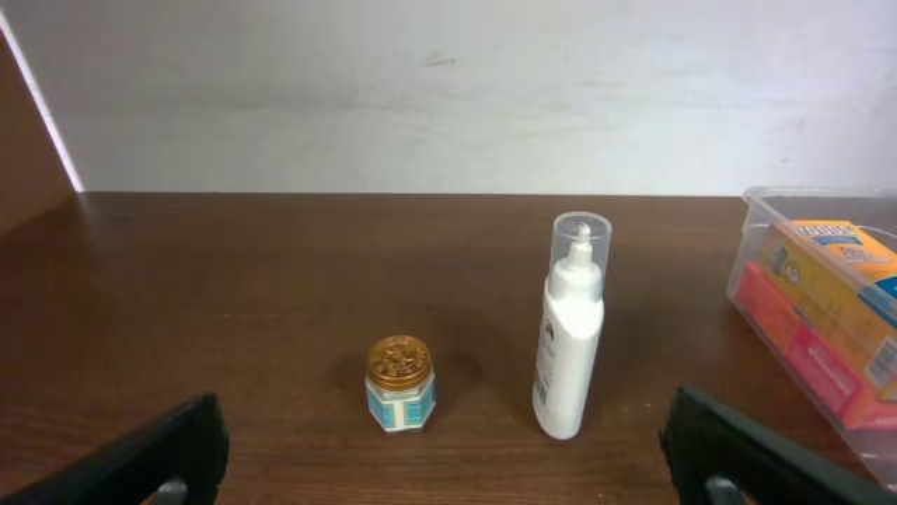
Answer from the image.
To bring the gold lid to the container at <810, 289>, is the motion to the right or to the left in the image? right
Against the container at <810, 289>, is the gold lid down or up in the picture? down
